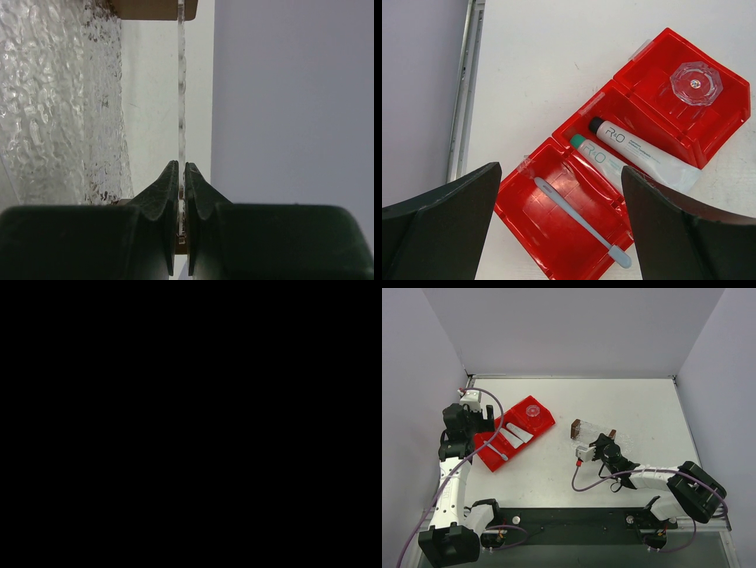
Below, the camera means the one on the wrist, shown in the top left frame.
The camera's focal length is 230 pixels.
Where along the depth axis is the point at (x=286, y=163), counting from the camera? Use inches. 24.3in.
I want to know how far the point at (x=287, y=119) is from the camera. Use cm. 56.7cm.
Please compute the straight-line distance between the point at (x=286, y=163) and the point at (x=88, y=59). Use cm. 56.9cm.
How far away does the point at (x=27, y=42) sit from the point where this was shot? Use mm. 143mm.
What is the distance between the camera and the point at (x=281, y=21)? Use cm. 48.4cm.
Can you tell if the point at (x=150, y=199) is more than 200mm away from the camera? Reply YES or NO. NO.
